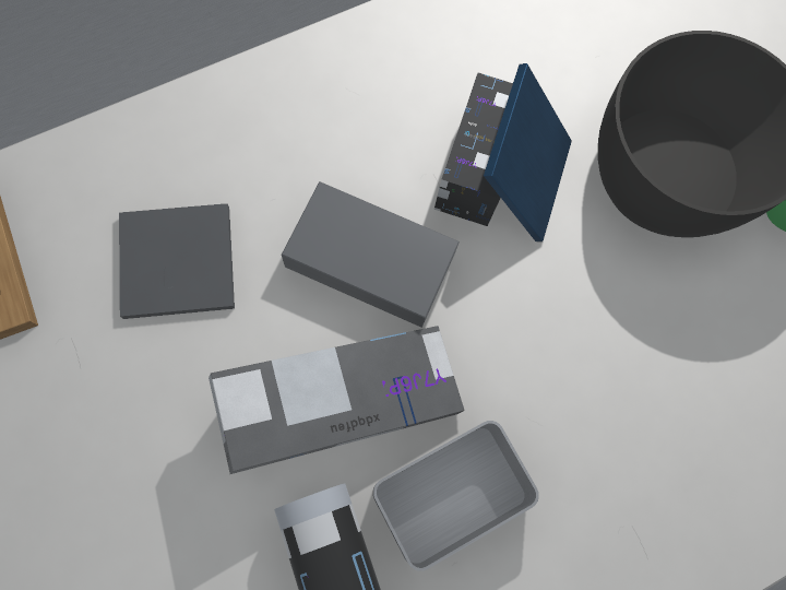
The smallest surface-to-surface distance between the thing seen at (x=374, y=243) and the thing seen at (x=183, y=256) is 4.2 cm.
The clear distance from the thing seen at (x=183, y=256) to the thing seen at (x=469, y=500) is 17.8 cm.
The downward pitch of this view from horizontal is 74°.
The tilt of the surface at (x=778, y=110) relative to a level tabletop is 85°.
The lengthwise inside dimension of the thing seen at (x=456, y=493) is 10.1 cm.
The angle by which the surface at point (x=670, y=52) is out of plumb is 3°.
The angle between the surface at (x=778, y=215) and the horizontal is 90°.
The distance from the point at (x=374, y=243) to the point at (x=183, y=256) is 15.5 cm.
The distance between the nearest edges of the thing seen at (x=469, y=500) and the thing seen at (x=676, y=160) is 19.9 cm.
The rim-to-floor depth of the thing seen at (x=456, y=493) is 3.7 cm.
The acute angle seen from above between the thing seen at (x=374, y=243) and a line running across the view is 24°.
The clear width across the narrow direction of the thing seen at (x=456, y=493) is 6.4 cm.
